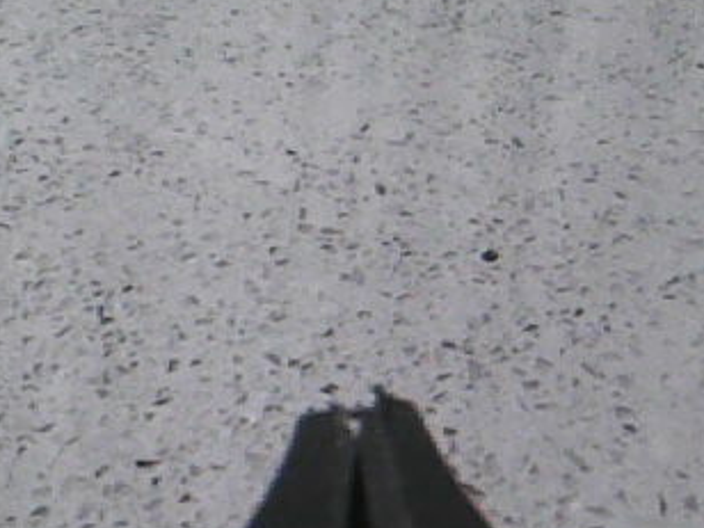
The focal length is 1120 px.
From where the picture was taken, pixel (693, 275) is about 203 millimeters away.
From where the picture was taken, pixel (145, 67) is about 251 millimeters away.
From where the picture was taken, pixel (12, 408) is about 176 millimeters away.
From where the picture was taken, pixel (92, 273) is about 199 millimeters away.
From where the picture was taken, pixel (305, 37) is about 263 millimeters away.
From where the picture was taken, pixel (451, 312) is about 194 millimeters away.
